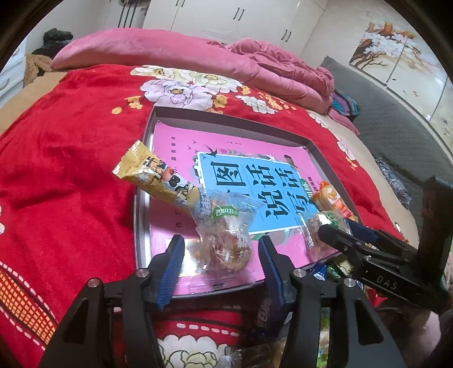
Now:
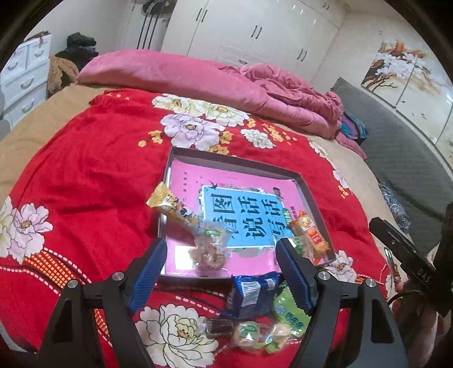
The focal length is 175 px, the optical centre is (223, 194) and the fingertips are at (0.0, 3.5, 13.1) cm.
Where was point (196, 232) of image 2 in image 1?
[197, 214]
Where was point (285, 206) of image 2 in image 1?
[302, 177]
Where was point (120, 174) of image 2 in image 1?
[85, 145]
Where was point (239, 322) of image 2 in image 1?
[278, 343]
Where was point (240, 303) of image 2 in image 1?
[282, 318]
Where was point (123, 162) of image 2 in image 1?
[91, 132]
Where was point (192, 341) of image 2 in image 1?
out of view
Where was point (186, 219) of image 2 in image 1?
[180, 194]
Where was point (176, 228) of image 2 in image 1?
[165, 210]
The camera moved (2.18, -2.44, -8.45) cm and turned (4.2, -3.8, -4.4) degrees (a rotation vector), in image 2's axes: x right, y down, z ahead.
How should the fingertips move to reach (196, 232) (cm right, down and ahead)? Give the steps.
In image 1: (197, 214)
Lens distortion: too large to triangulate
Estimated depth ~ 20.8 cm
Right of the camera ~ -3.3 cm
Down from the camera ~ 4.7 cm
From the fingertips = (right, down, depth) - fingertips = (-3.3, 4.7, 20.8) - (0.0, 3.5, 13.1) = (-3.3, 1.2, 7.7) cm
Is that point where the fingertips would close? no
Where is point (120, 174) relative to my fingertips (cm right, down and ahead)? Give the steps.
In image 1: (85, 145)
Lens distortion: too large to triangulate
Estimated depth ~ 24.7 cm
Right of the camera ~ -16.6 cm
Down from the camera ~ -3.2 cm
From the fingertips = (right, down, depth) - fingertips = (-16.6, -3.2, 24.7) - (0.0, 3.5, 13.1) = (-16.6, -6.7, 11.6) cm
Is that point where the fingertips would close? no
